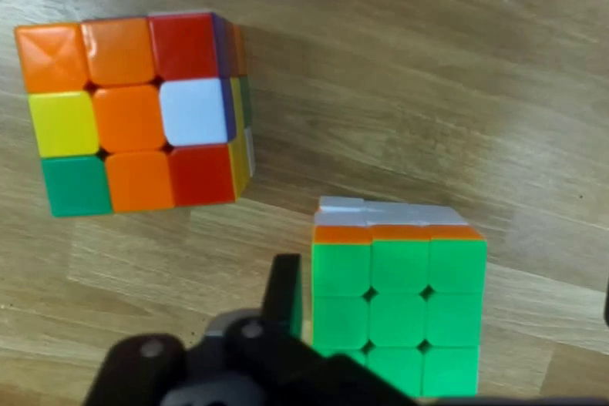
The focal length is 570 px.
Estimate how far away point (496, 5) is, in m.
0.216
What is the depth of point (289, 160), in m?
0.229
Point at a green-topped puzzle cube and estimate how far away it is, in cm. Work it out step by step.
Pixel: (398, 303)
Edge pixels: (311, 292), (482, 304)
Size in the image = √((482 - 311)² + (304 - 292)²) = 171 px
True size ≈ 5.5 cm
Distance = focal length × true size / size in the image = 570 × 5.5 / 171 = 18.3 cm
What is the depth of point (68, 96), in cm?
16.1
